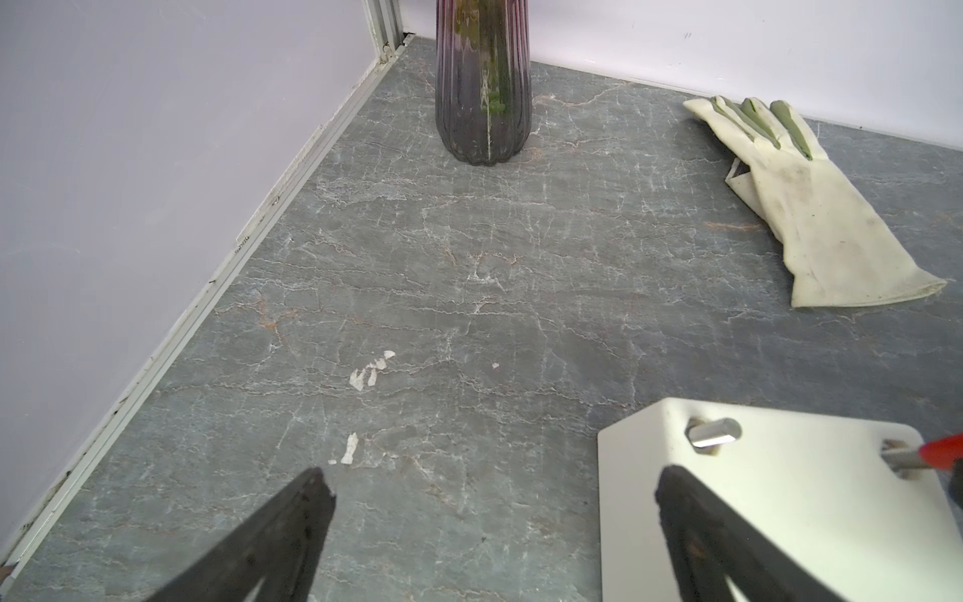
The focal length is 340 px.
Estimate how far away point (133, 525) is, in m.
0.224
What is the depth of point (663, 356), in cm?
27.3
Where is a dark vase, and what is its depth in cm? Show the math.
Location: (483, 73)
Endpoints: (436, 82), (529, 82)
Size in pixels = 529 − 436 = 93 px
Physical size ≈ 9.0 cm
Distance = focal length × physical size / size in pixels = 340 × 9.0 / 93 = 32.9 cm
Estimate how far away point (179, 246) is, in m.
0.296
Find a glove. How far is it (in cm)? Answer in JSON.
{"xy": [847, 260], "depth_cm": 30.3}
